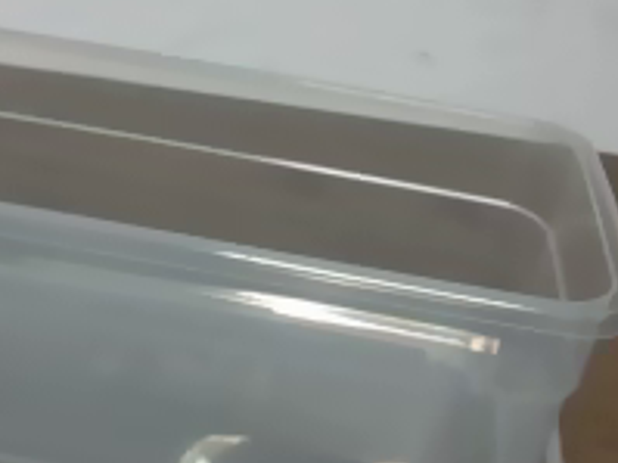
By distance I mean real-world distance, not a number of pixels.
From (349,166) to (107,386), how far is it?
133mm

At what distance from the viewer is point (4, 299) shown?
0.966ft

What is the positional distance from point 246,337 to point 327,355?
2.4cm

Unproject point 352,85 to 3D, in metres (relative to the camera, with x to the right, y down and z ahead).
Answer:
(0.025, -0.087, 0.609)

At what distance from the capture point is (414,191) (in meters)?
0.388

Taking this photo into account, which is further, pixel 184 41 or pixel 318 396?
pixel 184 41

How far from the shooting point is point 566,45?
1.938 feet

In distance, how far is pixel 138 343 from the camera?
0.974 ft

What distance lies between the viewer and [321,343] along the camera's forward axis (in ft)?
0.947

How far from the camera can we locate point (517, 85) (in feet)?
1.980

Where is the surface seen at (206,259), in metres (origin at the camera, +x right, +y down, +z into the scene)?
(-0.028, 0.008, 0.269)

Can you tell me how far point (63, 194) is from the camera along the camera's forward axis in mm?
403

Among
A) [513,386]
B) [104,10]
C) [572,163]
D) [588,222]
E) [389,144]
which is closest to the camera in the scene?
[513,386]

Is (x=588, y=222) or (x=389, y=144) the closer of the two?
(x=588, y=222)

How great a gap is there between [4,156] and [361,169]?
141 mm

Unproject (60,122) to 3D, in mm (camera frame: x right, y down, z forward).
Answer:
(-97, -42, 391)

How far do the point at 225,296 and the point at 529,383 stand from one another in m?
0.089

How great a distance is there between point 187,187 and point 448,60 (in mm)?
252

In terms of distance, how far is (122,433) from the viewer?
317 mm

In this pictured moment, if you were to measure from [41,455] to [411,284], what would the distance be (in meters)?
0.141

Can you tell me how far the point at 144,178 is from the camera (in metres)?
0.398

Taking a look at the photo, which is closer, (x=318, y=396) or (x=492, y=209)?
(x=318, y=396)

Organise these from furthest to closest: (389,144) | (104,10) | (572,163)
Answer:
(104,10) → (389,144) → (572,163)
